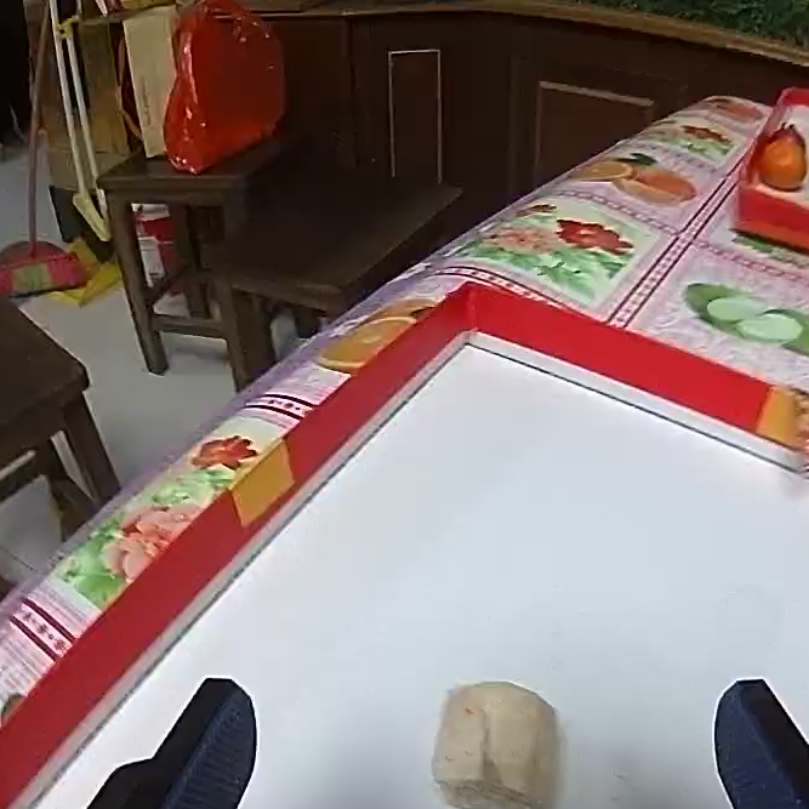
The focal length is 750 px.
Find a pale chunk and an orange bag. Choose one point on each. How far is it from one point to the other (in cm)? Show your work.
Pale chunk: pixel (496, 728), depth ≈ 13.7 cm
Orange bag: pixel (227, 98), depth ≈ 101.8 cm
Difference across the image ≈ 77.9 cm
Depth difference = 101.8 - 13.7 = 88.1 cm
Distance = sqrt(difference across the image^2 + depth difference^2) = sqrt(77.9^2 + 88.1^2) = 117.6 cm
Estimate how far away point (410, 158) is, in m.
1.22
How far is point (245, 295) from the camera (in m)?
0.95
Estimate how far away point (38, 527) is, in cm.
104.2
